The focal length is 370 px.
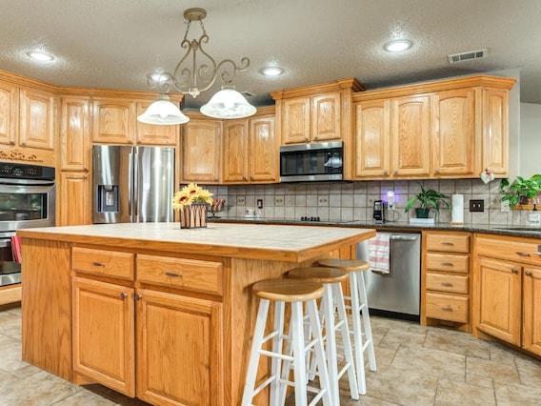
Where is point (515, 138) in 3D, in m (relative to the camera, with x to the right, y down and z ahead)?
(2.27, -0.60, 3.42)

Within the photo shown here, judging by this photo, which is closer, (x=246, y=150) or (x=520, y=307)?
(x=520, y=307)

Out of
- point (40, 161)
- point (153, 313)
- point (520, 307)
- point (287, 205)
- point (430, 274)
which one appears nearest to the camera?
point (153, 313)

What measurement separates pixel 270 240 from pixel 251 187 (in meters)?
3.19

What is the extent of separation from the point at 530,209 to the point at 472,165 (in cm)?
62

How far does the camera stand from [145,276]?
1725 mm

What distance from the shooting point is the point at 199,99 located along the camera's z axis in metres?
4.56

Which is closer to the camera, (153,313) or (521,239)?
(153,313)

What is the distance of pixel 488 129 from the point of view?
3.31 metres

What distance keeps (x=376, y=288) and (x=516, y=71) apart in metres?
2.36

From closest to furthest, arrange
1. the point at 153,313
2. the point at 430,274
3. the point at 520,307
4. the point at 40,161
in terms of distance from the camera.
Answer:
the point at 153,313
the point at 520,307
the point at 430,274
the point at 40,161

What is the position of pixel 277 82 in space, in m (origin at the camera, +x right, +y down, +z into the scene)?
(0.07, -1.26, 3.86)

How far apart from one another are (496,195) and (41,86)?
4671 millimetres

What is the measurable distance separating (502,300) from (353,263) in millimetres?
1346

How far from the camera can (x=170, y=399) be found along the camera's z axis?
5.44ft

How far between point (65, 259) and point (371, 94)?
10.1ft

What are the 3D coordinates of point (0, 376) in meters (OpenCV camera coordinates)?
(-1.61, 1.04, 2.17)

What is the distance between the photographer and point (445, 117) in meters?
3.44

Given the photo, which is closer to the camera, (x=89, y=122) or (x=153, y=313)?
(x=153, y=313)

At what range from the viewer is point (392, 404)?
1907 millimetres

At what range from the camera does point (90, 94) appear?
406cm

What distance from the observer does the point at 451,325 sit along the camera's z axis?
3161 millimetres

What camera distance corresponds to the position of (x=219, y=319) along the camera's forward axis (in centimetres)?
151
